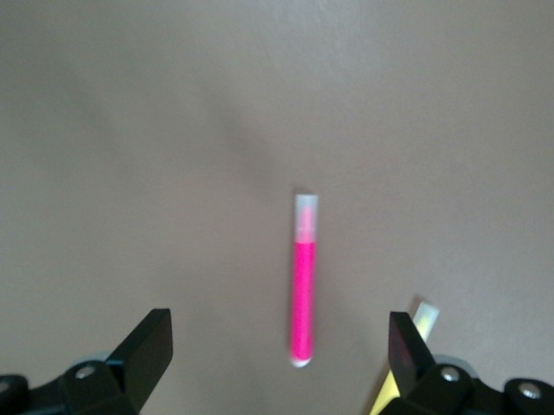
the pink pen sideways distance from gripper - Right 0.7 cm.
the pink pen depth along approach from the gripper tips - 11.4 cm.
